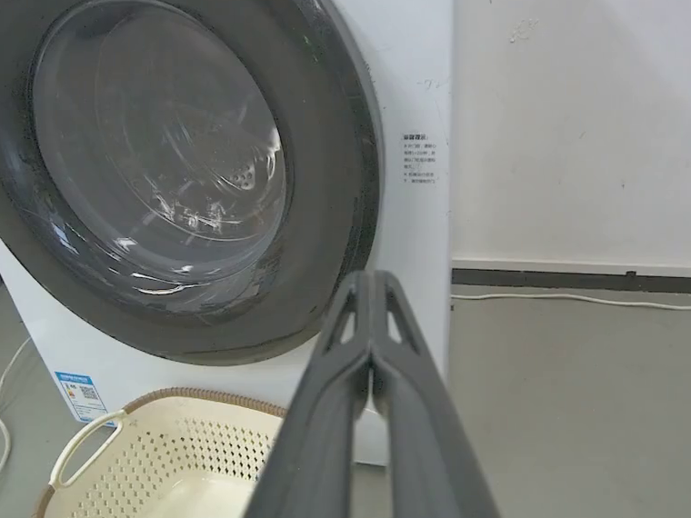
Give me the range from the camera to the point at <554, 14>. Roughly is fine. Don't use digits.
Thirty-one inches.
distance from camera to the point at <604, 455>? Roughly is fine. Don't use digits.
Twenty-five inches.
Looking at this photo, is the point at <226, 256> or the point at <412, 113> farther from where the picture was taken?
The point at <226, 256>.
quick check: the point at <531, 496> or the point at <598, 401> closer to cam?
The point at <531, 496>.
Given 10 inches, is the point at <596, 57> nearer the camera than that? Reply YES or NO.
NO.
Any idea how far the point at <226, 256> is from the point at <554, 14>? Roughly is fine. Don't use digits.
Twenty-eight inches.
